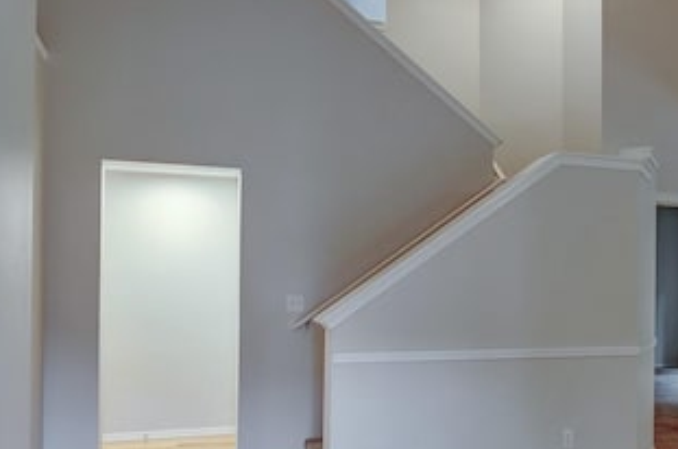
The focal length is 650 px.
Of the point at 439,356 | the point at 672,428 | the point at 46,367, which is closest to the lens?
the point at 439,356

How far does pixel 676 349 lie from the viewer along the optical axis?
368 inches

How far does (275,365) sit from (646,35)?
13.7 feet

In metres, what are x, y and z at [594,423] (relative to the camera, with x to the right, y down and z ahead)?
(1.63, 1.28, 3.86)

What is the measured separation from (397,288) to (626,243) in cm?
157

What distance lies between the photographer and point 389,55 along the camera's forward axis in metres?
5.05

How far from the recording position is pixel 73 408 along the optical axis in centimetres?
451

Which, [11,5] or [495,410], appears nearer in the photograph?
[11,5]

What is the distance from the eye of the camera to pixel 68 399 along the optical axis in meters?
4.51

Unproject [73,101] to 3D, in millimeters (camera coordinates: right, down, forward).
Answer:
(-1701, -792, 4676)

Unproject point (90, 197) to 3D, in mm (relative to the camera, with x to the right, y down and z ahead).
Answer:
(-1603, -163, 4647)

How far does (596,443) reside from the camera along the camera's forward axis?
3.86m

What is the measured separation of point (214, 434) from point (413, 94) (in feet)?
10.8

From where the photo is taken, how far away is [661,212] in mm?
8964

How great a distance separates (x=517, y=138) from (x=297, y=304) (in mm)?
2746

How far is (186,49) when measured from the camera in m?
4.84

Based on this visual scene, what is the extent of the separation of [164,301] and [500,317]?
3.06 m

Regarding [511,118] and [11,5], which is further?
[511,118]

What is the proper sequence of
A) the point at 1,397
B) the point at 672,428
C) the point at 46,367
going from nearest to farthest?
the point at 1,397, the point at 46,367, the point at 672,428

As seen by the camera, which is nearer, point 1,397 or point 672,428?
point 1,397

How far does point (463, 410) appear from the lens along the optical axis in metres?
3.71

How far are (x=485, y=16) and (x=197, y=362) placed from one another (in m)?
4.29

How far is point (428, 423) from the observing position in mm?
3675
